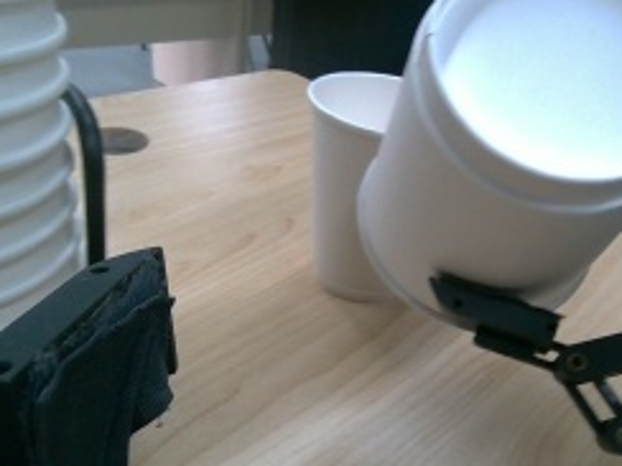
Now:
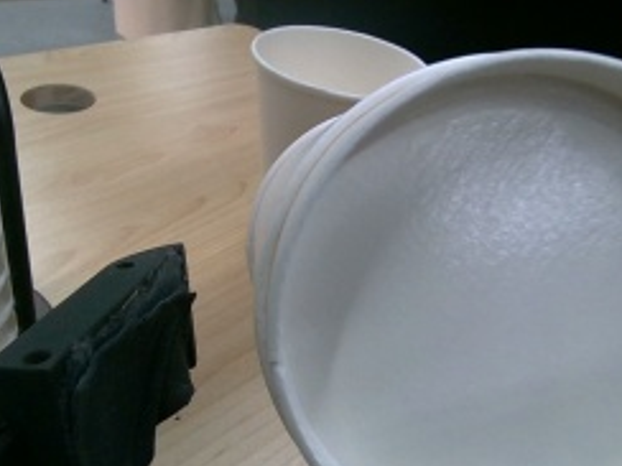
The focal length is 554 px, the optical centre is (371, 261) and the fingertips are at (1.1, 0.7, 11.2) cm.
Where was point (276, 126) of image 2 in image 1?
[330, 165]
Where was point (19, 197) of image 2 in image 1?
[102, 233]
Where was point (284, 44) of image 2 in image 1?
[337, 89]
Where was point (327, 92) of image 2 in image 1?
[377, 133]
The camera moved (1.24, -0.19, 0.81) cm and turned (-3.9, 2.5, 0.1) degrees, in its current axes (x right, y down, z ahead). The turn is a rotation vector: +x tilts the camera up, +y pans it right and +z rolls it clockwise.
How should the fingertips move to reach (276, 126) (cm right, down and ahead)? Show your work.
In image 1: (330, 165)
Lens distortion: small
With the camera's turn undone = (330, 165) rotated by (3.9, -2.5, -0.1) degrees = (305, 125)
Disparity in x = 305 − 276 = 29 px
Pixels from centre = 305 − 371 = -66 px
Depth = (focal length × move right − pixels from centre × move ahead) ÷ disparity = (554 × 1.24 − (-66) × 0.81) ÷ 29 = (686.96 − (-53.46)) ÷ 29 = 740.42 ÷ 29 = 25.5 cm
Right of the camera = (x − centre x) × depth ÷ focal length = (276 − 371) × 25.5 ÷ 554 = -4.4 cm
Down from the camera = (y − centre y) × depth ÷ focal length = (126 − 261) × 25.5 ÷ 554 = -6.2 cm
From the fingertips = (right, down, depth) − fingertips = (-4.4, -6.2, 25.5) − (1.1, 0.7, 11.2) = (-5.5, -6.9, 14.3) cm
Is that point where the fingertips would close? no
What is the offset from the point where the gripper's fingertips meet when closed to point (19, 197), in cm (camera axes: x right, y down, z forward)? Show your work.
In image 1: (102, 233)
Lens distortion: small
With the camera's turn undone = (102, 233) rotated by (3.9, -2.5, -0.1) degrees = (70, 194)
Disparity in x = 70 − 19 = 51 px
Pixels from centre = 70 − 371 = -301 px
Depth = (focal length × move right − pixels from centre × move ahead) ÷ disparity = (554 × 1.24 − (-301) × 0.81) ÷ 51 = (686.96 − (-243.81)) ÷ 51 = 930.77 ÷ 51 = 18.3 cm
Right of the camera ≈ -11.8 cm
Down from the camera ≈ -2.1 cm
From the fingertips = (right, down, depth) − fingertips = (-11.8, -2.1, 18.3) − (1.1, 0.7, 11.2) = (-12.9, -2.8, 7.1) cm
Is that point where the fingertips would close? no
